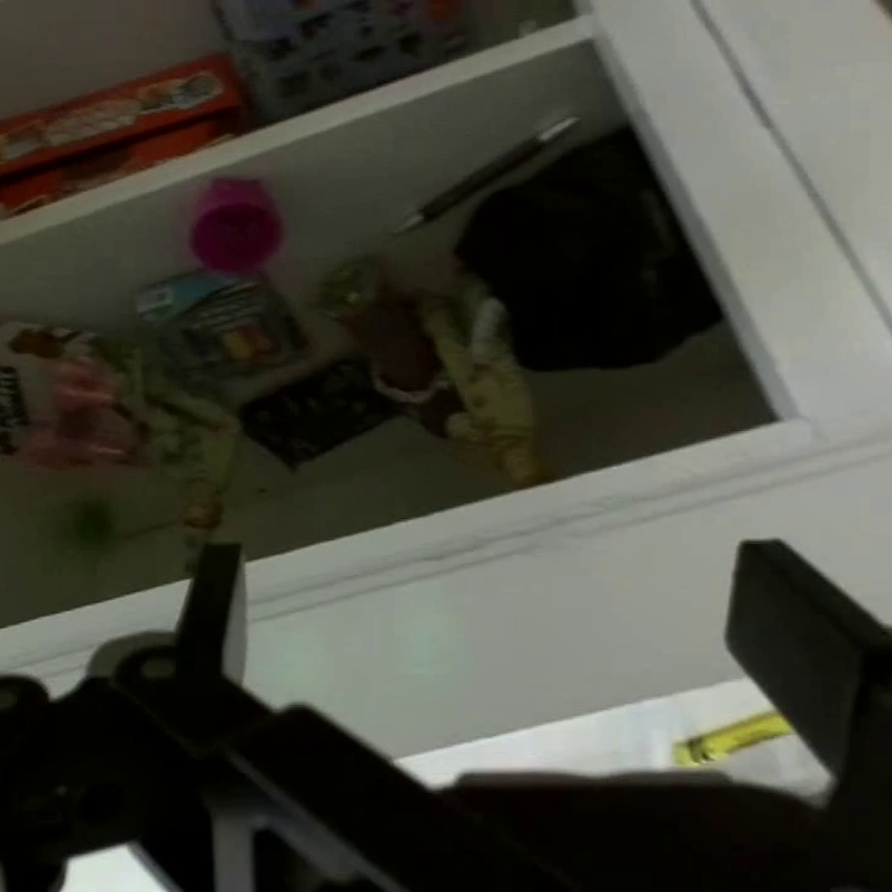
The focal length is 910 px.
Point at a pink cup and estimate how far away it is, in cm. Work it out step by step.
Position in the image: (237, 226)
Edge pixels: (192, 226), (283, 226)
Span in pixels = 283 − 192 = 91 px
Physical span ≈ 5.6 cm
Distance from the camera = focal length × physical span / span in pixels = 910 × 5.6 / 91 = 56.0 cm
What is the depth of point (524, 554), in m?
0.356
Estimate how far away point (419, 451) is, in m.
0.842
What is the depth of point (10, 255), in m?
0.585
